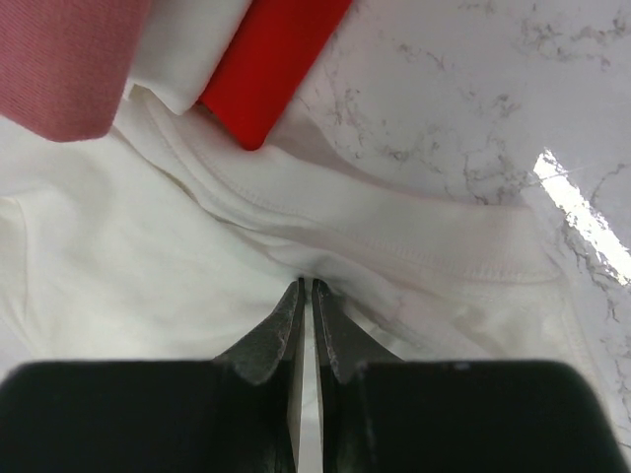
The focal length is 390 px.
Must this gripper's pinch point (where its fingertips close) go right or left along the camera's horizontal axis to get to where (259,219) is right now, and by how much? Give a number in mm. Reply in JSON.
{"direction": "left", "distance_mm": 18}

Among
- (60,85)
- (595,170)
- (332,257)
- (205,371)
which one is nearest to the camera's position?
(205,371)

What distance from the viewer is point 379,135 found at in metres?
0.129

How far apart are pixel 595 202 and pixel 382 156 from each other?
0.211 feet

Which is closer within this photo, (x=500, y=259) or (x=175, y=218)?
(x=500, y=259)

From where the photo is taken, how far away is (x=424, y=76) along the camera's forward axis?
11.9 centimetres

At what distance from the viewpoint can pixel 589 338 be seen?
0.122m

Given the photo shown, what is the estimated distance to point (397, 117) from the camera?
0.125 metres

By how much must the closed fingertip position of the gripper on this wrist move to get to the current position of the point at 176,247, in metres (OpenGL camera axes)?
(-0.056, 0.016, -0.014)

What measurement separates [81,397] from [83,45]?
0.068 metres

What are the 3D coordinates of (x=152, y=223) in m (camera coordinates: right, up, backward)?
(-0.068, 0.006, -0.162)

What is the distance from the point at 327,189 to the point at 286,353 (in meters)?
0.071

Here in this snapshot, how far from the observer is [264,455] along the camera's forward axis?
0.172ft

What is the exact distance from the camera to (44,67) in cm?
7.3

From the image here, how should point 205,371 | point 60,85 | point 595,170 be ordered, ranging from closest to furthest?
point 205,371
point 60,85
point 595,170

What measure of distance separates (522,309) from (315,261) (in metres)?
0.072

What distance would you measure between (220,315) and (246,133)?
0.082m

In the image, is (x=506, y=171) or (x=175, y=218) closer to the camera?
(x=506, y=171)

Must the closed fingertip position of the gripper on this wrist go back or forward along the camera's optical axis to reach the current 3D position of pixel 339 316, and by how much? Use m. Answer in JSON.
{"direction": "back", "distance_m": 0.043}

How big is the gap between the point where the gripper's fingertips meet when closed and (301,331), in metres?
0.054

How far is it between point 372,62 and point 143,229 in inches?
4.48

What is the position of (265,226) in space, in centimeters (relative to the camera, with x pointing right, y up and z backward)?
(-1.8, 0.4, -14.6)

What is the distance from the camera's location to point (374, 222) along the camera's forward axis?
5.38 inches

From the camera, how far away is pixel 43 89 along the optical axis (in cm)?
7.5

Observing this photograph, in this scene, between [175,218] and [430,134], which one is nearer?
[430,134]

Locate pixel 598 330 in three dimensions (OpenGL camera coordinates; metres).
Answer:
(0.090, -0.029, -0.120)

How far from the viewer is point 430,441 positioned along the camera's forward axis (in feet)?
0.098
